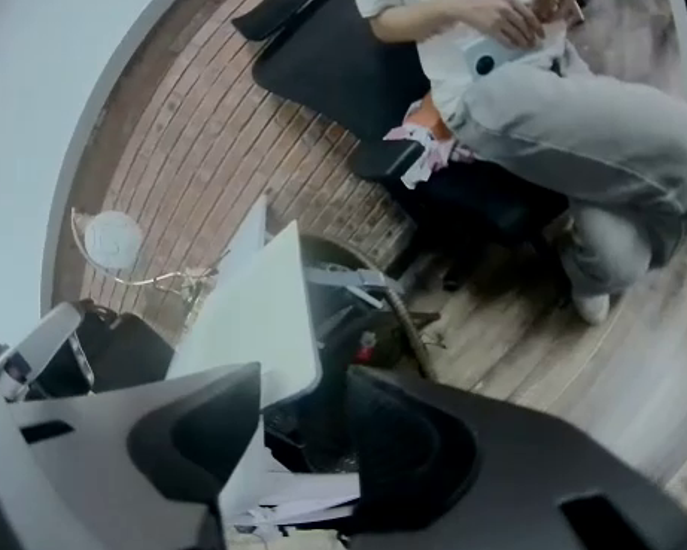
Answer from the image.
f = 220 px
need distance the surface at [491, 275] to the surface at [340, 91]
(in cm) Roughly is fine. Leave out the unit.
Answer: 81
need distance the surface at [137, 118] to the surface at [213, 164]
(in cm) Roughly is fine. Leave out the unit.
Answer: 34
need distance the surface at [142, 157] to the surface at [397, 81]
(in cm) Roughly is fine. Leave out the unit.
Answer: 90
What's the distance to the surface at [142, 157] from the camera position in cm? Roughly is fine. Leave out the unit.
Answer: 53
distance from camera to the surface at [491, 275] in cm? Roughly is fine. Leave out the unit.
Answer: 80
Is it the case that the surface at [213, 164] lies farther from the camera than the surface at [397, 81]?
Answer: yes
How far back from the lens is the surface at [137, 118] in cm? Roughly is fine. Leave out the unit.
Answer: 46
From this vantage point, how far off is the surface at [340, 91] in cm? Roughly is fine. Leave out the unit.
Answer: 54
